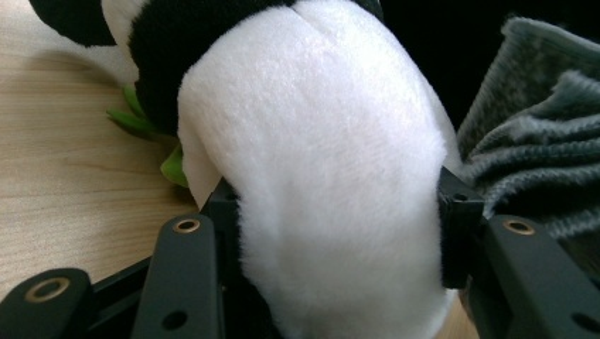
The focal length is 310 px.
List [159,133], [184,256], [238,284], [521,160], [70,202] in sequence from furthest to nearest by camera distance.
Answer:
[159,133] → [70,202] → [521,160] → [238,284] → [184,256]

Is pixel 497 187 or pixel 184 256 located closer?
pixel 184 256

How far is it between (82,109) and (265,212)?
0.455ft

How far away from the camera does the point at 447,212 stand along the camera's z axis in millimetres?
77

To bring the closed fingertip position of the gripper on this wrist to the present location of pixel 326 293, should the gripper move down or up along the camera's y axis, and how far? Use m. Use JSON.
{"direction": "down", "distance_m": 0.030}

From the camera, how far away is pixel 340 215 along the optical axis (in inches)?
3.01

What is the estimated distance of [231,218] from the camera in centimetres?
7.9

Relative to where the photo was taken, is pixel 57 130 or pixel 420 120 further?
pixel 57 130

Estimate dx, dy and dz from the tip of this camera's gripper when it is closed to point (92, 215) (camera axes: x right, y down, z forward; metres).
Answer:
(-0.105, 0.019, 0.028)

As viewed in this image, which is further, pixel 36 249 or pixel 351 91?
pixel 36 249

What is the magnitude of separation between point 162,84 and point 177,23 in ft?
0.073

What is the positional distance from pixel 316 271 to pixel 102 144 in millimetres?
138

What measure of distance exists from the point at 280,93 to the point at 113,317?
0.062 m

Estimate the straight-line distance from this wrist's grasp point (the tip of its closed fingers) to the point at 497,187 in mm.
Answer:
67

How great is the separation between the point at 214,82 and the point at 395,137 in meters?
0.050

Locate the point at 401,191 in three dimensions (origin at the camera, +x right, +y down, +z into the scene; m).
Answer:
(0.026, 0.005, 0.078)

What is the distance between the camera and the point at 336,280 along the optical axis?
0.078 meters

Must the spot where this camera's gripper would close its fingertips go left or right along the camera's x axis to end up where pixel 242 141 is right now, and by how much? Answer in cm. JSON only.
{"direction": "left", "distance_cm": 2.5}

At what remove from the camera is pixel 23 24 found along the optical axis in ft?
0.528

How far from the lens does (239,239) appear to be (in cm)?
8.1

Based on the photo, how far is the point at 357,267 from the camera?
0.077 meters

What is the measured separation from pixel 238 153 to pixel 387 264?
4.8 centimetres

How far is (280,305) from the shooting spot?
0.082 m

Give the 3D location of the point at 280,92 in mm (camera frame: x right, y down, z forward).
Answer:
(-5, -20, 80)

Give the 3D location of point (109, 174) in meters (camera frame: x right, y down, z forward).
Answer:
(-0.095, 0.002, 0.152)

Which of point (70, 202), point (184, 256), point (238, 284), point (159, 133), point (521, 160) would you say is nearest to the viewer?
point (184, 256)

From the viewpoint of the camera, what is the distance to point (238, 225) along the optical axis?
8.0cm
